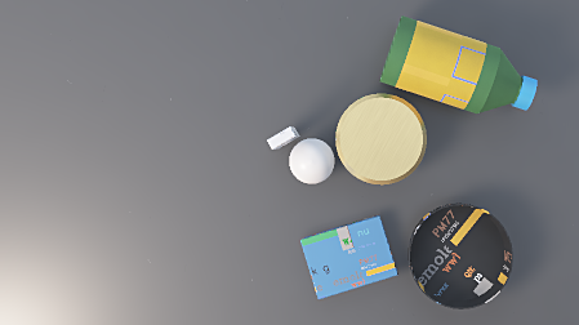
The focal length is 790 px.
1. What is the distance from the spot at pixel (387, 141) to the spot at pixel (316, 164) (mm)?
69
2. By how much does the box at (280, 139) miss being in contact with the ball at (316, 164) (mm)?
5
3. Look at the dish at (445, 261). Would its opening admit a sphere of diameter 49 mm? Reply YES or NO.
YES
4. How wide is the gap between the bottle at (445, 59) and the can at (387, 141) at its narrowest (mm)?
8
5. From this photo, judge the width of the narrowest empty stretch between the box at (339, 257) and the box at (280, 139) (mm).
89
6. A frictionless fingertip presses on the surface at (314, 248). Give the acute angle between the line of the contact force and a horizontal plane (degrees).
90
